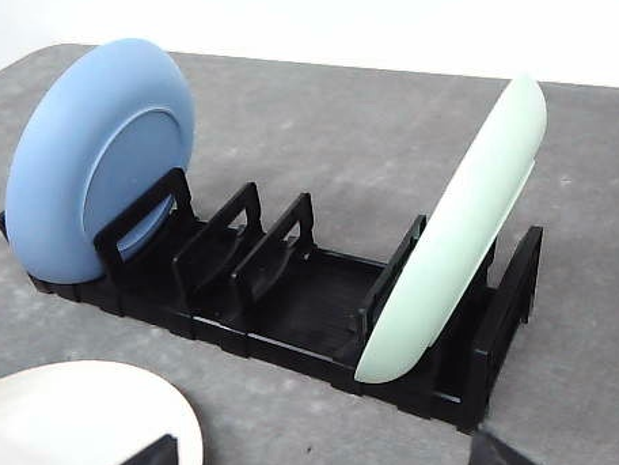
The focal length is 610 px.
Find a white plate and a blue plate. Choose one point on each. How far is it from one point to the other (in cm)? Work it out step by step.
White plate: pixel (10, 450), depth ≈ 42.1 cm
Blue plate: pixel (110, 127), depth ≈ 41.8 cm
Offset across the image ≈ 23.0 cm
Depth offset = 42.1 - 41.8 = 0.3 cm
Straight-line distance = √(offset across the image² + depth offset²) = √(23.0² + 0.3²) = 23.0 cm
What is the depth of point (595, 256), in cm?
48.3
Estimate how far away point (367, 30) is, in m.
0.75
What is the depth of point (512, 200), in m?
0.30
